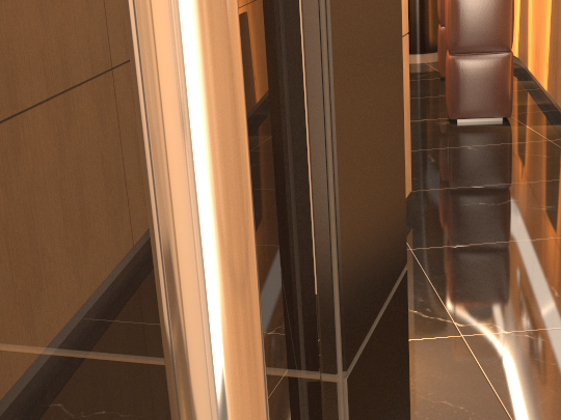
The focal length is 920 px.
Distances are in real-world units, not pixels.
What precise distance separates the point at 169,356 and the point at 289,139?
2.15 feet

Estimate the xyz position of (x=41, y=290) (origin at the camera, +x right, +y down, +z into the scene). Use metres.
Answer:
(-0.07, 0.03, 0.28)

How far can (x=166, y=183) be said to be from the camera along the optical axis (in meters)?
0.20

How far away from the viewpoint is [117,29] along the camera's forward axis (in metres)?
0.37

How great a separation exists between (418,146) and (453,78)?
84cm

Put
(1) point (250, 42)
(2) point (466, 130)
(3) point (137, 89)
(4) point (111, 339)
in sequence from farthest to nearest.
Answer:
(2) point (466, 130) > (1) point (250, 42) > (4) point (111, 339) > (3) point (137, 89)

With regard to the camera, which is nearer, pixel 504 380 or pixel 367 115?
pixel 367 115

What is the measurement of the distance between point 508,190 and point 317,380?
434 cm

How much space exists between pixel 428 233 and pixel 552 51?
3.28 meters

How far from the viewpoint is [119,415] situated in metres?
0.35

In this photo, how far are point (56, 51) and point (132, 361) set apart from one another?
0.44 feet

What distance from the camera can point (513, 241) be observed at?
4.36 m

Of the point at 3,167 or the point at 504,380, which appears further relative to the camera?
the point at 504,380

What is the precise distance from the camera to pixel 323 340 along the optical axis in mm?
1095

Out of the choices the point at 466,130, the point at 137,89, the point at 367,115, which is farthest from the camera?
the point at 466,130

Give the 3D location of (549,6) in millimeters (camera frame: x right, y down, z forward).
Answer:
(2116, -1602, 7335)

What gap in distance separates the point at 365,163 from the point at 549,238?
3422mm

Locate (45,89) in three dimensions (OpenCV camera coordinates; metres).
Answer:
(-0.07, -0.04, 0.29)

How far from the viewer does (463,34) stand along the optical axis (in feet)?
22.4

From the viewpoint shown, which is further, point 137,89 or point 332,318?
point 332,318

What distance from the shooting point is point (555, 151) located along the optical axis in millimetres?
5988

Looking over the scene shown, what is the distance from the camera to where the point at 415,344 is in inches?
131

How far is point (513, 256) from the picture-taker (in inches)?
164
